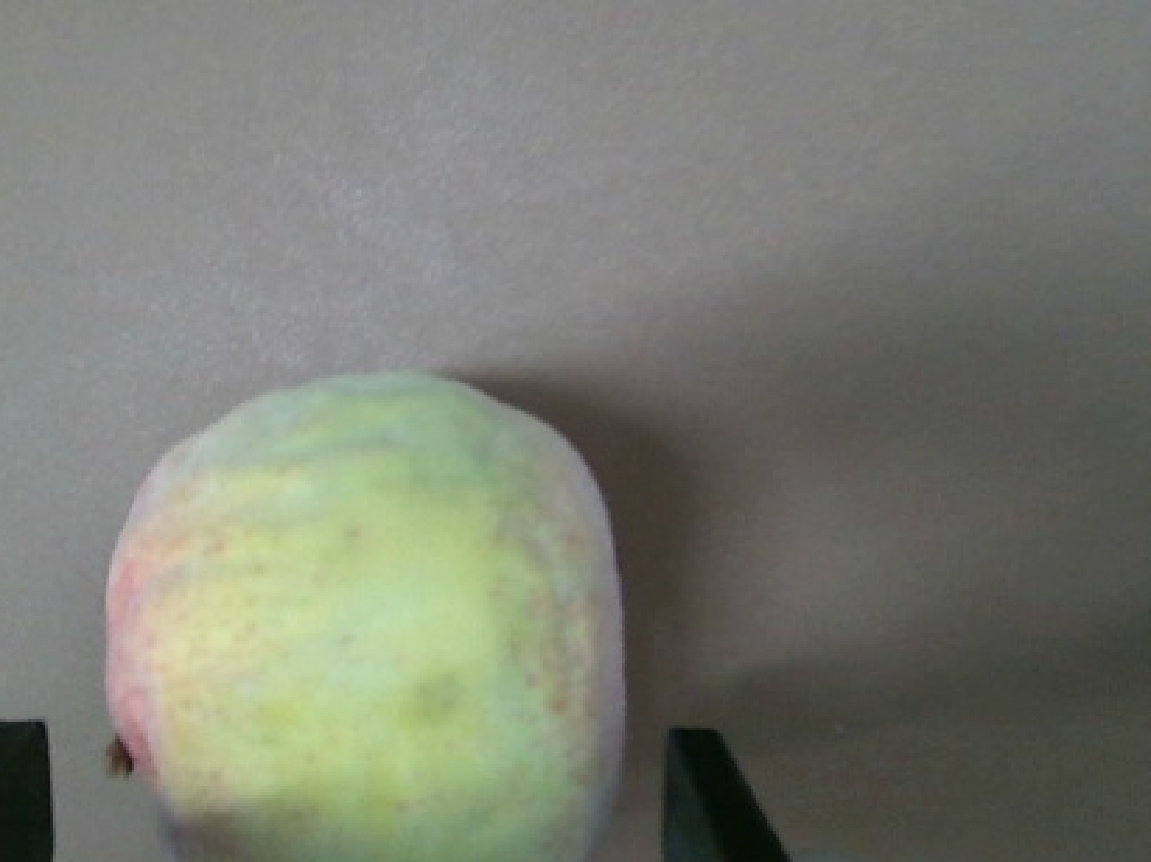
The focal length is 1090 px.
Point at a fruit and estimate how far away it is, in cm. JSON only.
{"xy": [365, 645], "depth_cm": 11.9}
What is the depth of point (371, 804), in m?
0.12
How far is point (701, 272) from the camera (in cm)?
17.6
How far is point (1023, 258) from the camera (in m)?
0.17
